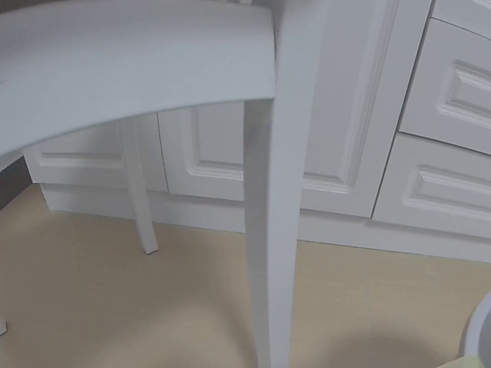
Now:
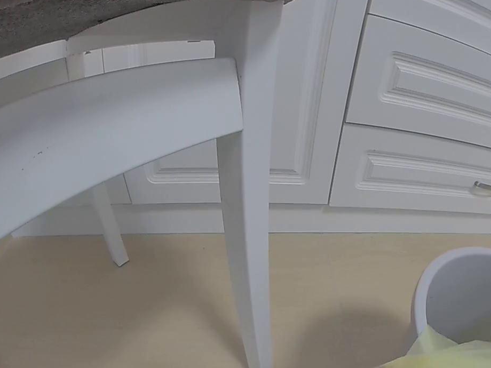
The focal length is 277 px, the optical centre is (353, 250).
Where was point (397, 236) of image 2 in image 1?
[441, 260]
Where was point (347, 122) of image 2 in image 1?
[400, 131]
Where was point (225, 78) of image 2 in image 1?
[258, 30]
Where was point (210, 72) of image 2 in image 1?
[240, 19]
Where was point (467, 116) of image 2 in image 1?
out of view
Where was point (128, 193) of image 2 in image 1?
[166, 182]
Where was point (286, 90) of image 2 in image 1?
[339, 91]
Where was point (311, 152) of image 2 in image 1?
[359, 160]
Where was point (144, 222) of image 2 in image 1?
[180, 214]
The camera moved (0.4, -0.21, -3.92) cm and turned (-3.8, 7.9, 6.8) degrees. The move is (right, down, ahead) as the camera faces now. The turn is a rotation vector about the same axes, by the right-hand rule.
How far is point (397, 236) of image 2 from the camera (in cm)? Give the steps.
Match in image 1: (441, 260)
Lens distortion: small
With the camera's turn undone = (441, 260) rotated by (3.8, -7.9, -6.8) degrees = (400, 234)
Shift in x = 400 - 397 = 3 px, too small to triangulate
Depth by eye ≈ 69.1 cm
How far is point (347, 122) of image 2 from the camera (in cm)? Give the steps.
Match in image 1: (400, 131)
Lens distortion: too large to triangulate
Depth by eye ≈ 45.9 cm
